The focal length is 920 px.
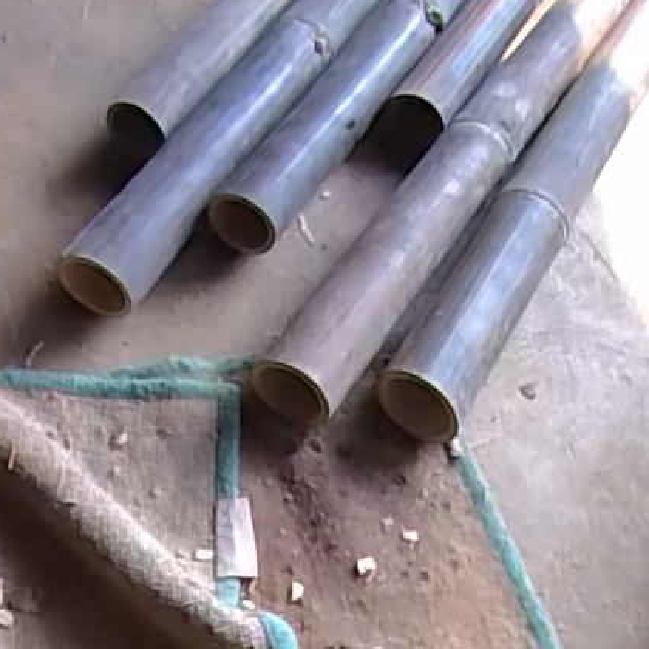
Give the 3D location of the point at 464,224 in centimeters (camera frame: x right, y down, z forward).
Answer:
(10.7, -7.8, 71.8)

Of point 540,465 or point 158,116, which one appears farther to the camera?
point 158,116

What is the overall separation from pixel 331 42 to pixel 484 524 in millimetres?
462

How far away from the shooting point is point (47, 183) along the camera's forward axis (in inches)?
28.95

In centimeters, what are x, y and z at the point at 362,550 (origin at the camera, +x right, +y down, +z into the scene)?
(2.3, 14.0, 58.8)

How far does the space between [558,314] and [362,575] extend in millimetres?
275

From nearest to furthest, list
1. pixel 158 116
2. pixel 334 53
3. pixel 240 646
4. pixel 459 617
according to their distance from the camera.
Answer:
pixel 240 646
pixel 459 617
pixel 158 116
pixel 334 53

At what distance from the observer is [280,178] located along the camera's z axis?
2.245 feet

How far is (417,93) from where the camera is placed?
0.78m

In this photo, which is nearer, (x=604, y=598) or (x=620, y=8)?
(x=604, y=598)

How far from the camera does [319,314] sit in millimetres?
622

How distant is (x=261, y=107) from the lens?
748 millimetres

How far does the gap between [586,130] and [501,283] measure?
0.20 m

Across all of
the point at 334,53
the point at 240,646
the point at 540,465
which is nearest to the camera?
the point at 240,646

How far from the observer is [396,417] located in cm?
63.7

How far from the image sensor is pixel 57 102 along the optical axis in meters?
0.80

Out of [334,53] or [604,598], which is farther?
[334,53]

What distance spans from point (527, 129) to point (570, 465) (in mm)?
296

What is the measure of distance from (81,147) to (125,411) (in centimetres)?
27.8

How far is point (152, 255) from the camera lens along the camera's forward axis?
0.67 metres

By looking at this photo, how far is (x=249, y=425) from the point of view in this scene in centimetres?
62.4

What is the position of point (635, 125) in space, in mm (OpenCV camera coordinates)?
(276, -177, 830)

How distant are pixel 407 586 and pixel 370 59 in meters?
0.45
